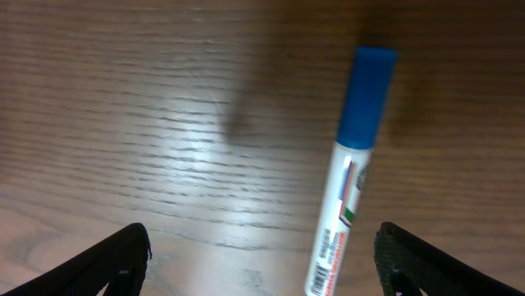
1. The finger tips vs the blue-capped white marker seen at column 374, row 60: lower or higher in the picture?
lower
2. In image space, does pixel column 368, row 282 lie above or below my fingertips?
below
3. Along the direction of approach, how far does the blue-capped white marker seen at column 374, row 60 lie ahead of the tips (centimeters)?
2.8 centimeters
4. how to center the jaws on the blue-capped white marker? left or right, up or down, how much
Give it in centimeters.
right by 4.1 centimeters and up by 6.0 centimeters
